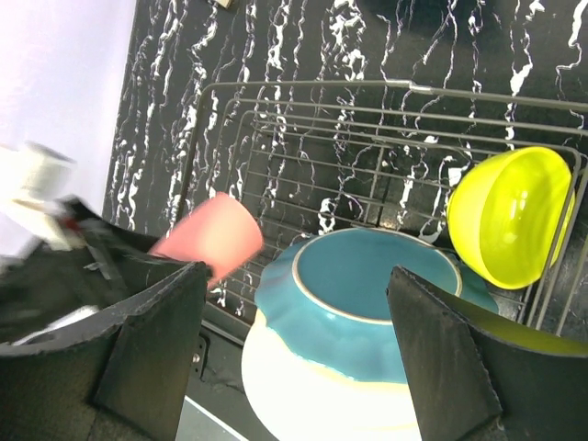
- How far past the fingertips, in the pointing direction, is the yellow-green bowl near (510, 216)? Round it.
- 12 cm.
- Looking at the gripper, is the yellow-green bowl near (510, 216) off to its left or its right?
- Right.
